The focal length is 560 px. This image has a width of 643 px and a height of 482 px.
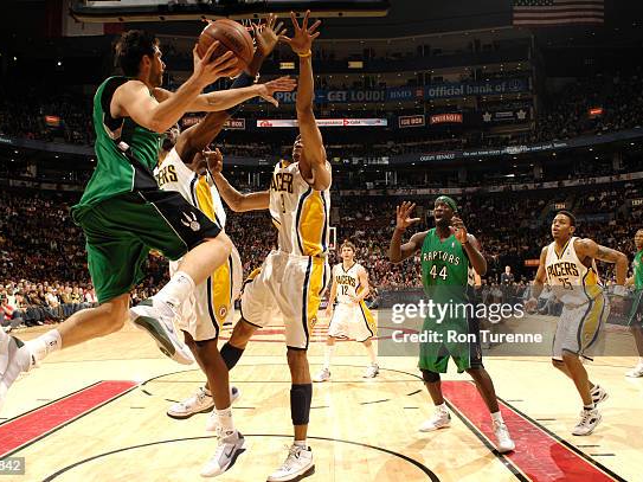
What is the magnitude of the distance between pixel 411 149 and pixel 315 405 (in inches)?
1378

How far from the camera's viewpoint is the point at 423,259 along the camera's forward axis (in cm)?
559

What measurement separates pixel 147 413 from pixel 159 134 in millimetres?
3693

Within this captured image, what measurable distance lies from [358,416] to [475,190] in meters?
32.7

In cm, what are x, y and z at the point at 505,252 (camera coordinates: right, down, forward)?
(1058, 68, 3270)

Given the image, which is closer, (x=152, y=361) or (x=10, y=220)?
(x=152, y=361)

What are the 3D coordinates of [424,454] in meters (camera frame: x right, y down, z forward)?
(0.85, 1.75, 4.65)

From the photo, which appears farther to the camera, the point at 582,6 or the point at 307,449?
the point at 582,6

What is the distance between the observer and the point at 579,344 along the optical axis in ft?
18.0

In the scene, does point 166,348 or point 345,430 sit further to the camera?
point 345,430

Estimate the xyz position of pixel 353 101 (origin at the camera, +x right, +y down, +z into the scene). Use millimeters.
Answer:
(2186, -9576, 38696)

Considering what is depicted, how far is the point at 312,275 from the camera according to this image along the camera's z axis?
424 centimetres

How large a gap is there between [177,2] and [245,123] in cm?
3138

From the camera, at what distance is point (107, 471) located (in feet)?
13.4

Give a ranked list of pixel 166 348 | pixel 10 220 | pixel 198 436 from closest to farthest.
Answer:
pixel 166 348
pixel 198 436
pixel 10 220

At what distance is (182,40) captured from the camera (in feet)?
129

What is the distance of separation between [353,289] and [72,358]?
5.46m

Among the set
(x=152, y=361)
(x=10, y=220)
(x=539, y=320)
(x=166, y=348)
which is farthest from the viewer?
(x=10, y=220)

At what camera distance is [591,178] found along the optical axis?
111ft

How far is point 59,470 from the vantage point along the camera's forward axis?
408 cm

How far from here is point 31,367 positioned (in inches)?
120

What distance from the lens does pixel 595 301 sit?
19.0 ft

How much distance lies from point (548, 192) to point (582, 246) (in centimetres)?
3339
